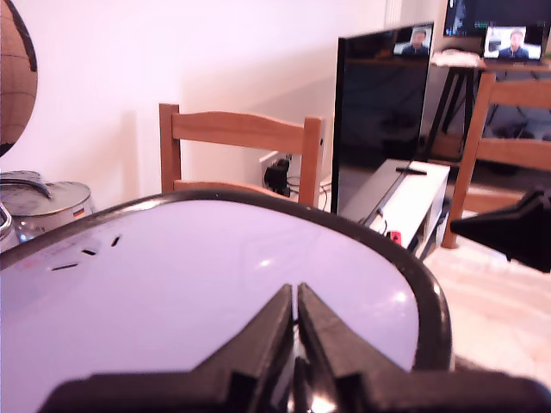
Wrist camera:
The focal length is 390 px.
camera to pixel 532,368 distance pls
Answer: 65.6 centimetres
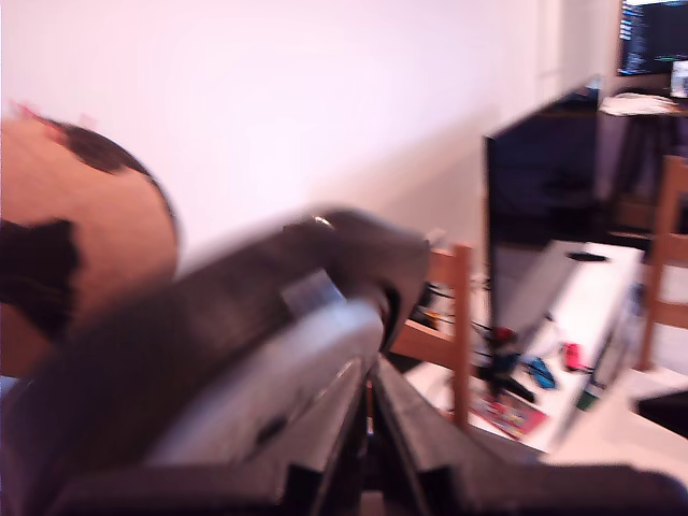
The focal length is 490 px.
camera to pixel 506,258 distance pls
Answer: 100.0 centimetres
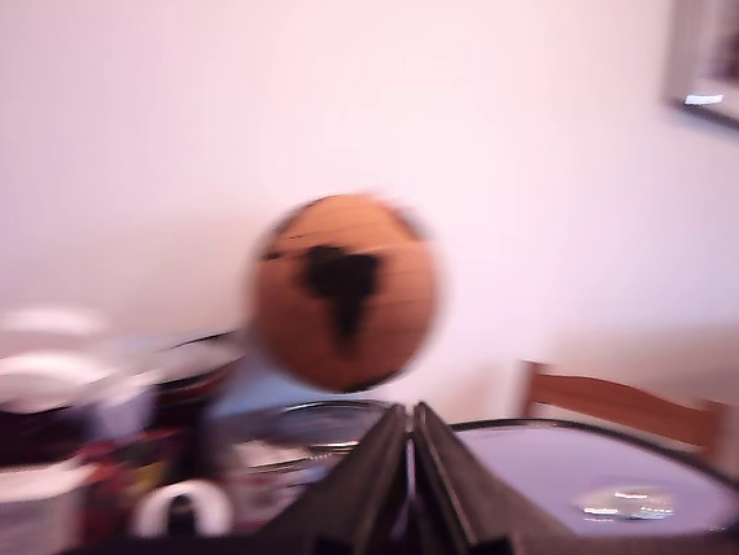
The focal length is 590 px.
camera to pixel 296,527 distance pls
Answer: 8.1 centimetres
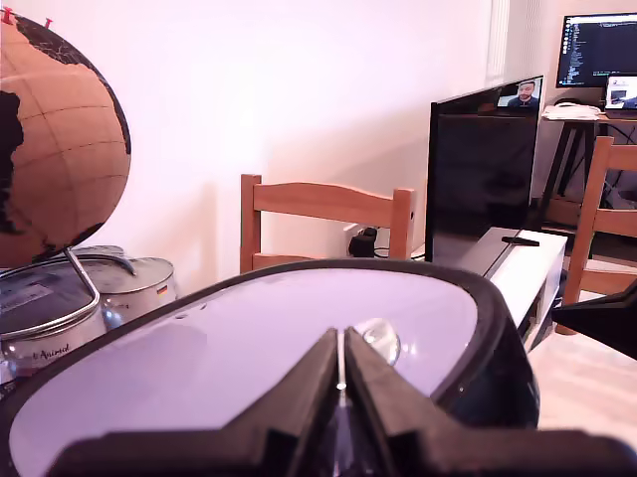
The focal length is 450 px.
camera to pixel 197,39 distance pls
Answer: 74.3 centimetres
